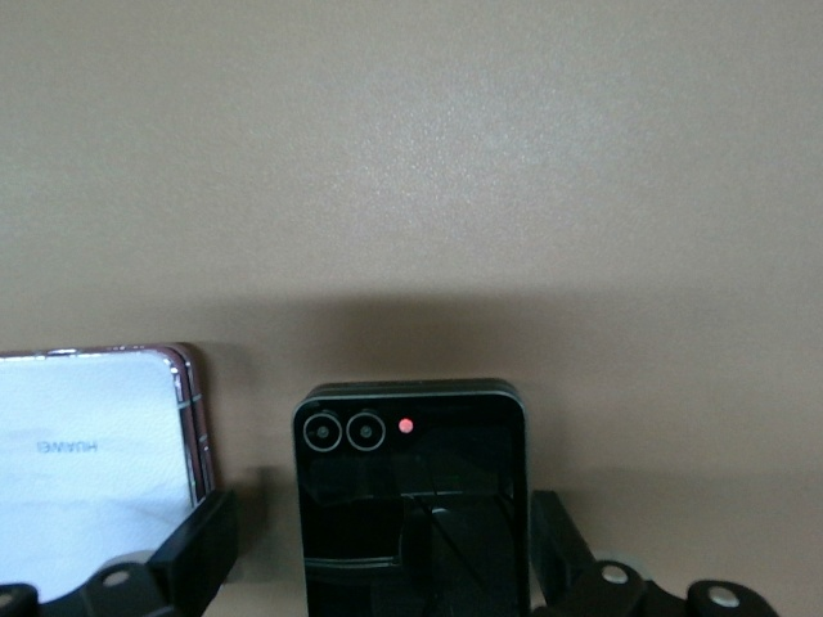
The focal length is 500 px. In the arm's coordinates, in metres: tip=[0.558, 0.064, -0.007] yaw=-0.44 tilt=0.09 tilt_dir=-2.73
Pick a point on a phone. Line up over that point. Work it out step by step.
Phone: pixel (413, 465)
Where the gripper would land: (384, 502)
Gap right in the picture ≈ 0.012 m
Gap up in the picture ≈ 0.023 m
Picture right, in the arm's axes = (cos(yaw), sin(yaw)) = (cos(-0.44), sin(-0.44)) = (0.905, -0.426)
Picture up, in the arm's axes = (-sin(yaw), cos(yaw)) = (0.426, 0.905)
Move = gap right × picture right + gap up × picture up = 0.012 × (0.905, -0.426) + 0.023 × (0.426, 0.905) = (0.021, 0.016) m
New position = tip + move = (0.558, 0.064) + (0.021, 0.016) = (0.579, 0.080) m
Distance to move = √(0.021² + 0.016²) = 0.026 m
Lined up to begin with (within 0.02 m)? 0.026 ≥ 0.02, so no
